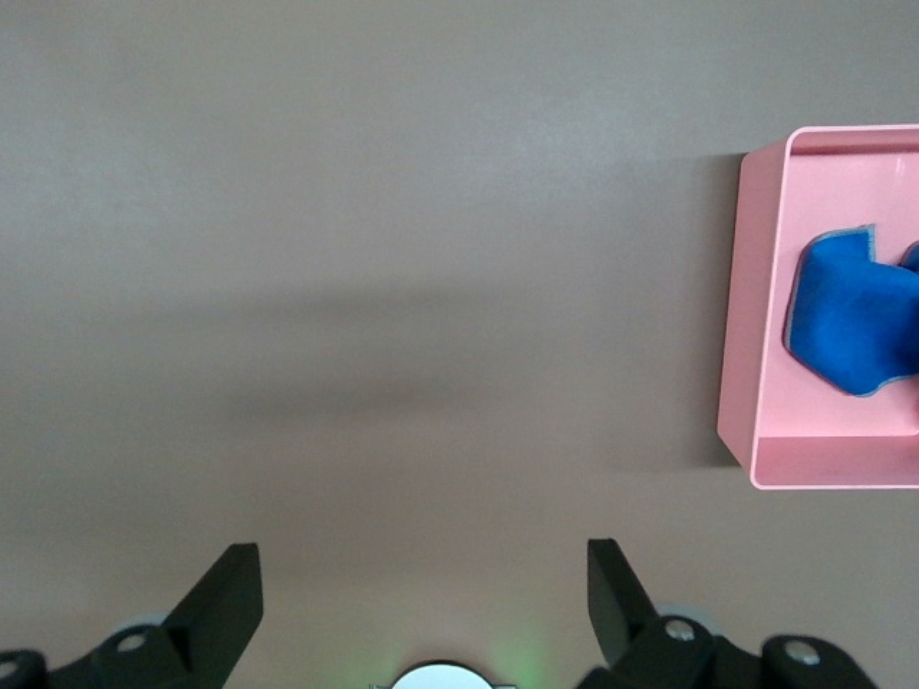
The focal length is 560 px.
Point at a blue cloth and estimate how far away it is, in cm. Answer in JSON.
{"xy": [853, 312], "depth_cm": 54.1}
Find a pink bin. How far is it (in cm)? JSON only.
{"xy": [796, 431], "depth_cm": 61.4}
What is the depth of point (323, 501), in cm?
64.9
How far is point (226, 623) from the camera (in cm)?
12.7
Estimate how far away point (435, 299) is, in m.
0.588
